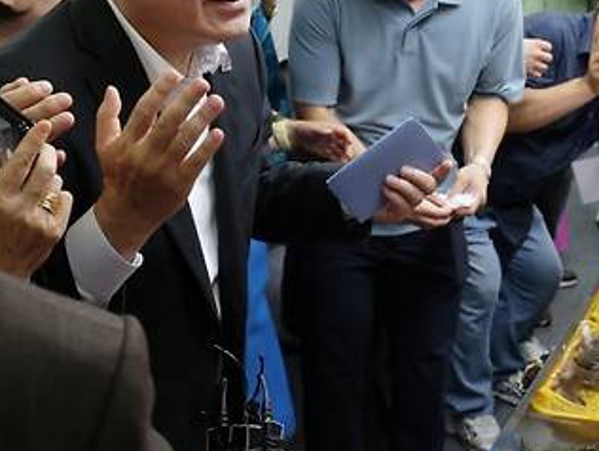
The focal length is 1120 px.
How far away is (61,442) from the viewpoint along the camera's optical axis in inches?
32.2

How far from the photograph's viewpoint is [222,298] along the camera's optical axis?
1787 mm

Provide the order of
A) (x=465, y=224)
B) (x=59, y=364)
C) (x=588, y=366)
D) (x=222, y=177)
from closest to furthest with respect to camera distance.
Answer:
(x=59, y=364) → (x=222, y=177) → (x=588, y=366) → (x=465, y=224)

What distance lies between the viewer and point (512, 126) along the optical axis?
3297 millimetres

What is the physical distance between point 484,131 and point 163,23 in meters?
1.39

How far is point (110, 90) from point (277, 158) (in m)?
0.91

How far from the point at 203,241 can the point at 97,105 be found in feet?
0.90

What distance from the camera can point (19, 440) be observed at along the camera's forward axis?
2.66 feet

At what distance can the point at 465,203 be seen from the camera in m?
2.60

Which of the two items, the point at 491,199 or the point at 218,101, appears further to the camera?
the point at 491,199

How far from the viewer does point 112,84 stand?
1730 millimetres

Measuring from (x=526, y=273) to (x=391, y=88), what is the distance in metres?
1.23

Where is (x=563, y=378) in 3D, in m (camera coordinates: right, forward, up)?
(0.61, 2.58, -0.35)

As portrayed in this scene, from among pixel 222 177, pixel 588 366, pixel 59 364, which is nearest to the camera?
pixel 59 364

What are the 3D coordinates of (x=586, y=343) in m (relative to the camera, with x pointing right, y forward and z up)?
(0.70, 2.72, -0.29)

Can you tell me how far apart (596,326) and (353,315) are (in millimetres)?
616

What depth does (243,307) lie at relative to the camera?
179 cm

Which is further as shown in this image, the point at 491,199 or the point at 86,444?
the point at 491,199

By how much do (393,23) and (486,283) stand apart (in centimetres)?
90

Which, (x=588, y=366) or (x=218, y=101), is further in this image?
(x=588, y=366)

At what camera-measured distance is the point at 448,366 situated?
3.30m

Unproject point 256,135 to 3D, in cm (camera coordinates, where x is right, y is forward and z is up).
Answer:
(-7, 199, 16)

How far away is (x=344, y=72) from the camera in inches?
115
